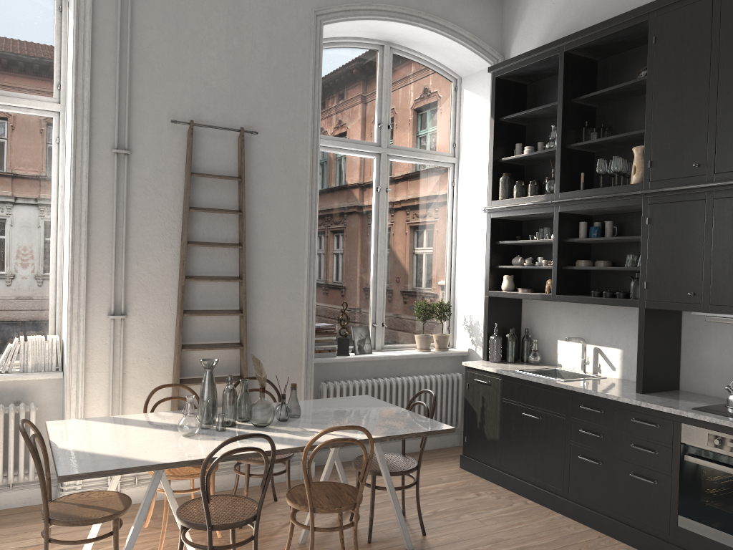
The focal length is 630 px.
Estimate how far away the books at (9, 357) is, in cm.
448.9
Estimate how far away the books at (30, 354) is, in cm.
454.0
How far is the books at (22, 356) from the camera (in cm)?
454.4
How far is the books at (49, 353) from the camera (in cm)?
463.1
